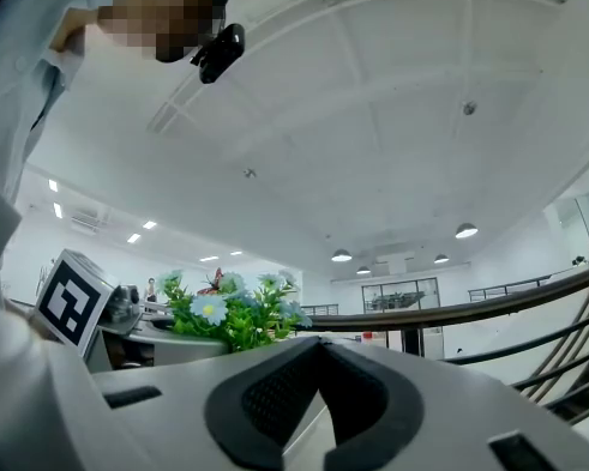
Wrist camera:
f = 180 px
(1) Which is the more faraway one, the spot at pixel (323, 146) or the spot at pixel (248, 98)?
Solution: The spot at pixel (323, 146)
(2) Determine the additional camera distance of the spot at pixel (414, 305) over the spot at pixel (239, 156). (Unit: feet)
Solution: 6.5 feet
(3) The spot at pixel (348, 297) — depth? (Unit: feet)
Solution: 20.9 feet
